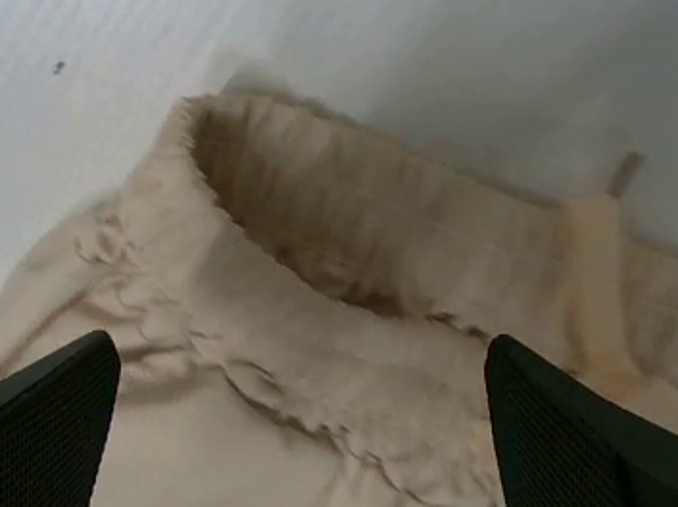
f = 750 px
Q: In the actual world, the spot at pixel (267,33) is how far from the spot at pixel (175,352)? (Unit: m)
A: That's roughly 0.086 metres.
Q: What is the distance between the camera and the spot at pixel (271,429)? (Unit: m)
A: It's 0.203 metres away.
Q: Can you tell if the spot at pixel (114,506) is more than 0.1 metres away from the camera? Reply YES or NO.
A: YES.
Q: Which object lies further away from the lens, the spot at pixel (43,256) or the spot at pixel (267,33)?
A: The spot at pixel (43,256) lies farther out.
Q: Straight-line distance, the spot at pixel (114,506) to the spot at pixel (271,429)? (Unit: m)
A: About 0.051 metres.
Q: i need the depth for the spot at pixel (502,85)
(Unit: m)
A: 0.176 metres.
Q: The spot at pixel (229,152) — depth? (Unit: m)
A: Around 0.185 metres.
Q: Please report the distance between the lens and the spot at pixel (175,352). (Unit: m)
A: 0.202 metres or so.
